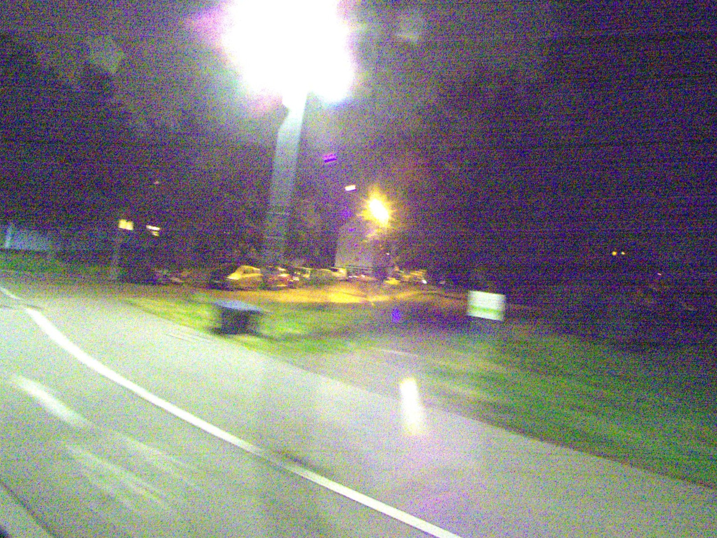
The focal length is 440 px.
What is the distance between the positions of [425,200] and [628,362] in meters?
27.0

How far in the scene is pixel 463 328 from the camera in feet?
47.0

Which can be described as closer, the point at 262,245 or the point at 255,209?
the point at 255,209

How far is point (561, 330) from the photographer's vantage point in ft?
46.0

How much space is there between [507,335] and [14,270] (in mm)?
20180

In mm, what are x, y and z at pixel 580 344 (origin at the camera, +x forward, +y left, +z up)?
(12510, -6359, -2067)

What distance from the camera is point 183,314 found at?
439 inches

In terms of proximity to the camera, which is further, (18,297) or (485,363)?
(18,297)

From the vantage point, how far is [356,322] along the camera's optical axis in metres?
13.2

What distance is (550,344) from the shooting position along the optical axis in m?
12.1

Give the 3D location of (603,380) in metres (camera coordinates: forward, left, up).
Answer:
(9.01, -5.07, -2.23)

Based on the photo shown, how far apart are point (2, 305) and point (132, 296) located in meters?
6.58

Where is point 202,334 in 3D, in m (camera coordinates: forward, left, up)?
(9.14, 3.21, -1.30)

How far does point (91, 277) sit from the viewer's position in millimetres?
20509

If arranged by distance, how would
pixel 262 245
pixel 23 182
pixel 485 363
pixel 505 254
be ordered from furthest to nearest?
pixel 262 245, pixel 23 182, pixel 505 254, pixel 485 363

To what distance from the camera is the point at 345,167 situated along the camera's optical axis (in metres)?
3.71

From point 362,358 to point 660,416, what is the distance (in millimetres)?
4971

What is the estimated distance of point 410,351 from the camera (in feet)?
33.6

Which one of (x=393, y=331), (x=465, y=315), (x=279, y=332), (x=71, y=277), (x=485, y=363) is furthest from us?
(x=71, y=277)

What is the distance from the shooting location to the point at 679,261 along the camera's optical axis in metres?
10.1

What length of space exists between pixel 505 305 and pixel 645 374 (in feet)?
41.6

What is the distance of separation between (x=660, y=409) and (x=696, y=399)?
1.60 meters

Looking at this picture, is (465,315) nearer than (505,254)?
Yes
